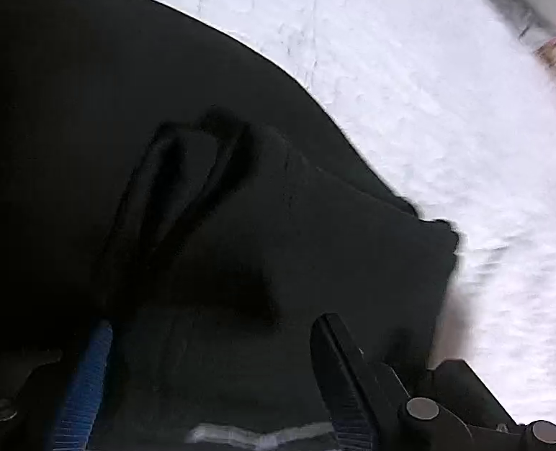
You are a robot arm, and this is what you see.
Q1. Relative to the camera, is the surface at x=19, y=203 nearer than the surface at x=352, y=81?
A1. yes

Q2. camera to the surface at x=191, y=183 distance pls
In mm, please.
A2. approximately 145 millimetres

Q3. For the surface at x=552, y=129 and the surface at x=509, y=210, how much farther from the camera is the first in mm?
A3. approximately 168 millimetres

Q4. Please give distance of the surface at x=552, y=129 from the surface at x=509, y=210. In mm, please.
A4. approximately 278 millimetres

Q5. Work out how far the surface at x=211, y=286 is from the camera's viewpoint. In mm, please.
A5. approximately 146 millimetres

Q6. Where along the depth axis is the surface at x=477, y=147, counting from the camera in mm?
A6. approximately 383 millimetres

